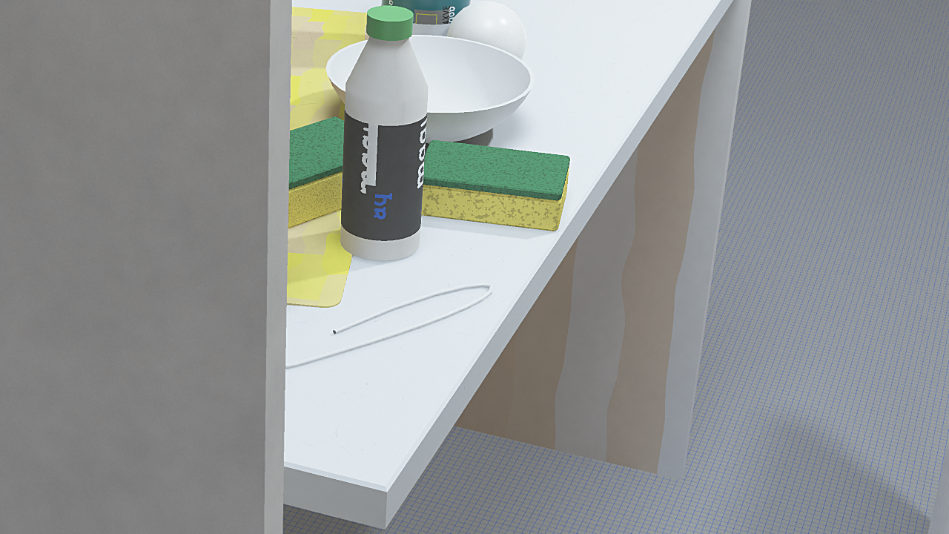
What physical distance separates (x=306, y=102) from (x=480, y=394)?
0.80 metres

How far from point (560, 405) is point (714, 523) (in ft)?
0.76

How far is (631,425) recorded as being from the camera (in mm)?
2122

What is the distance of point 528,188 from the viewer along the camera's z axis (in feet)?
4.12

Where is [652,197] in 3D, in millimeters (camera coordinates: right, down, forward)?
(196, -77, 1986)

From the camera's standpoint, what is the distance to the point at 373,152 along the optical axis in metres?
1.17

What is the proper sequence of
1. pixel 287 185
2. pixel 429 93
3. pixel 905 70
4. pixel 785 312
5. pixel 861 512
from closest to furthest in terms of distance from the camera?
1. pixel 287 185
2. pixel 429 93
3. pixel 861 512
4. pixel 785 312
5. pixel 905 70

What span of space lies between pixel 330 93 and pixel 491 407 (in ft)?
2.59

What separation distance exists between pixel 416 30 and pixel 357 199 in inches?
13.82

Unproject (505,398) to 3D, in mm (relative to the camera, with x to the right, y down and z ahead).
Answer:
(37, 158, 2163)

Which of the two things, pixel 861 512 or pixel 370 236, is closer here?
pixel 370 236

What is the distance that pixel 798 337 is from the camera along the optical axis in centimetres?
245.6

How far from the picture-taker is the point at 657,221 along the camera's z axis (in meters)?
2.00

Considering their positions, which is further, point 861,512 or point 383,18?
point 861,512

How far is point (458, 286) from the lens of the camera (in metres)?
1.18

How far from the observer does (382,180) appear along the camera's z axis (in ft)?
3.87

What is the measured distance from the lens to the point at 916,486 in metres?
2.15

